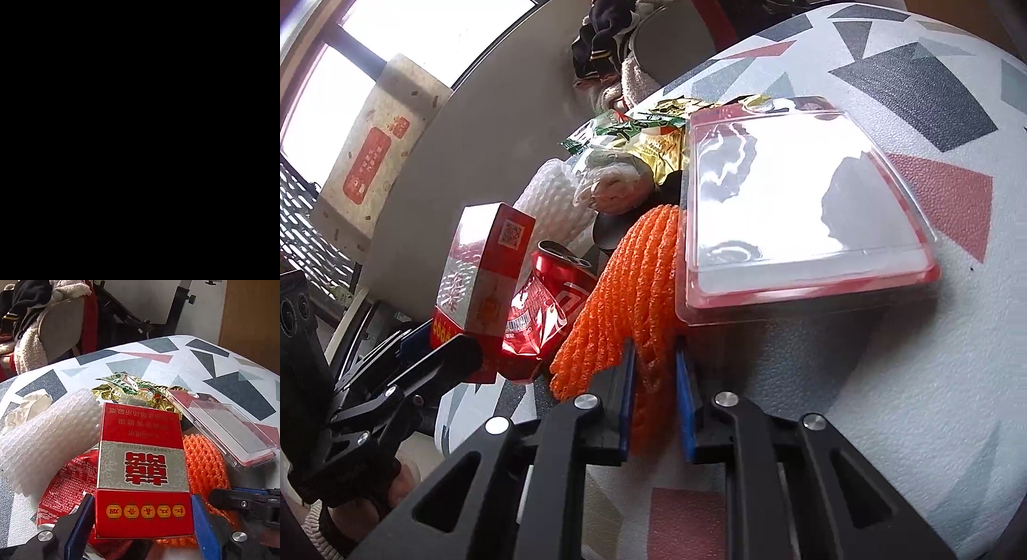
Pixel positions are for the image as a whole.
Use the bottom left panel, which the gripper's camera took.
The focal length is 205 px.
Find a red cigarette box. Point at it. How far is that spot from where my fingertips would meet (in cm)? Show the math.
Where the fingertips would meet: at (140, 497), depth ≈ 13.1 cm
Red cigarette box: at (143, 476), depth ≈ 11.5 cm
Ahead = object depth − fingertip depth = 11.5 − 13.1 = -1.6 cm
Right of the fingertips ≈ 0.1 cm
Down from the fingertips ≈ -1.7 cm
Total distance = √(ahead² + right² + down²) = √((-1.6)² + 0.1² + (-1.7)²) = 2.3 cm
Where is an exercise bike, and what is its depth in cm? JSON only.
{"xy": [177, 305], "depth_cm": 85.8}
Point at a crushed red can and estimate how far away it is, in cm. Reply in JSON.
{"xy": [70, 485], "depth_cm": 18.5}
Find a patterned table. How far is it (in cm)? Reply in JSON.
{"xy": [242, 379], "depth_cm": 39.0}
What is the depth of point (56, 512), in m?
0.160
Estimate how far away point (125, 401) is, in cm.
22.4
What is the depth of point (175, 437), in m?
0.136
